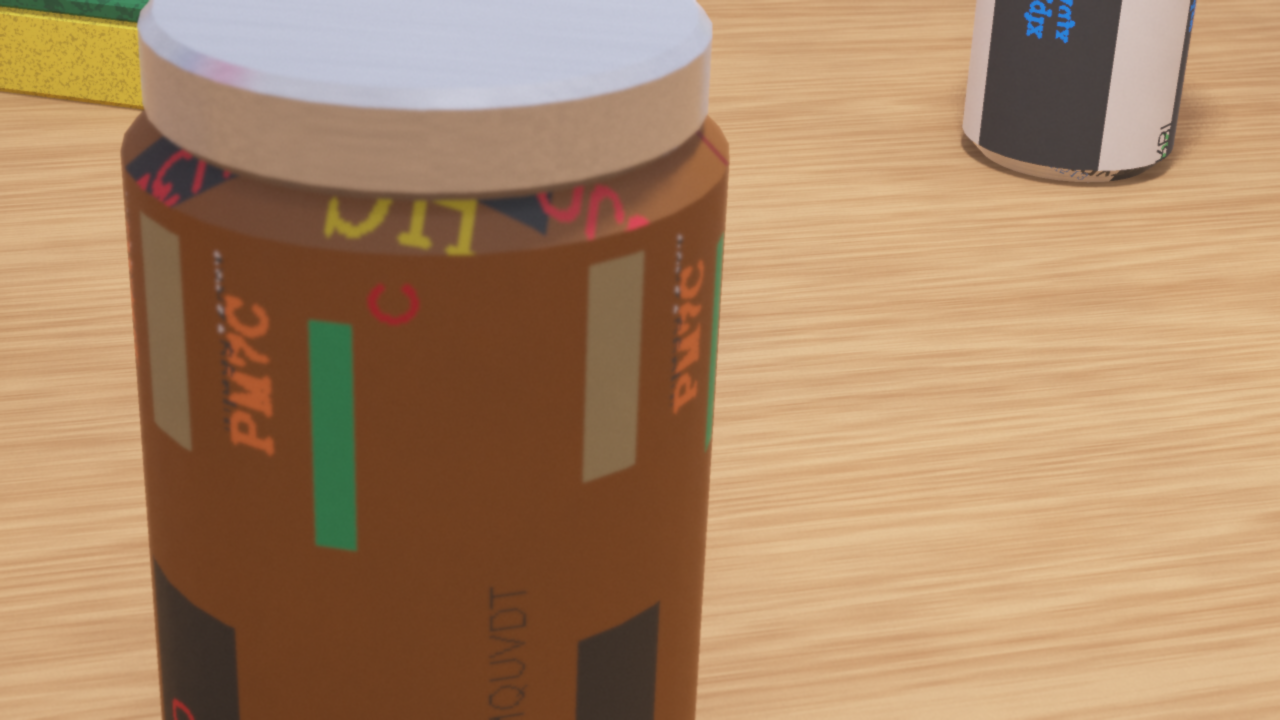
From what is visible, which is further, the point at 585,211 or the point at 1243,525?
the point at 1243,525

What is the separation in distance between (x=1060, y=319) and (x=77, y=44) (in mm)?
324

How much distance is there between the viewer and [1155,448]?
480 millimetres

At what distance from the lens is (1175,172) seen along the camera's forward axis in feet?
2.134

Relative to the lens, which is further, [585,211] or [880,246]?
[880,246]

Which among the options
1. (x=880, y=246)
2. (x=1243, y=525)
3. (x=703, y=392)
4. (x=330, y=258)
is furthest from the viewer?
(x=880, y=246)

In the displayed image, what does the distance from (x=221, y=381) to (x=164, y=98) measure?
38 mm

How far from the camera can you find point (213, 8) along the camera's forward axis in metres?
0.283

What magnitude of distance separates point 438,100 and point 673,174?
39 mm

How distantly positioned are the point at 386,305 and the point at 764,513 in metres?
0.196

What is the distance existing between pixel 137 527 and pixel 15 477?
0.036 m

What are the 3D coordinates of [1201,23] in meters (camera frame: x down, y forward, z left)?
(-0.131, 0.805, -0.218)

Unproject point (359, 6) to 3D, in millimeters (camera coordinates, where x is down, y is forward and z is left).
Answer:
(-49, 287, 39)

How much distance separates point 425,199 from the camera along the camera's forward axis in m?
0.262

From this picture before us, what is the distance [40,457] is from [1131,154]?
34.3 centimetres

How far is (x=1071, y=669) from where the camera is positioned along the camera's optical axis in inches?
15.59

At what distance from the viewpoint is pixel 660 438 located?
290 millimetres

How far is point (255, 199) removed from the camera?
0.265 meters

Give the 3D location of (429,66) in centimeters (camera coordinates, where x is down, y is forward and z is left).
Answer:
(-3.7, 26.4, 2.7)

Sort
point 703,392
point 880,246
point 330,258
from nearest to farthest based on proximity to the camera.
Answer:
point 330,258
point 703,392
point 880,246

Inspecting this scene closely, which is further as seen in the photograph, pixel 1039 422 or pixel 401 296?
pixel 1039 422

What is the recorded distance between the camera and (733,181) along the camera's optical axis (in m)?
0.628

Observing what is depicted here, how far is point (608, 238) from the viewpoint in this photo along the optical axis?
0.268m
